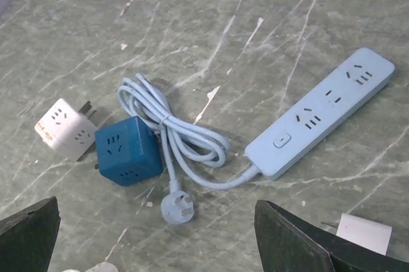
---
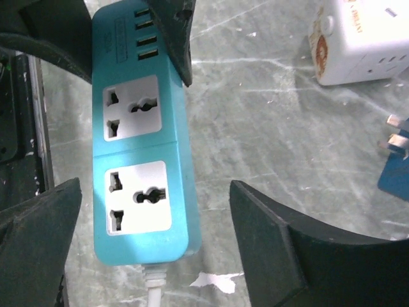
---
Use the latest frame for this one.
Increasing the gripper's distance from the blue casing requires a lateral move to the left.
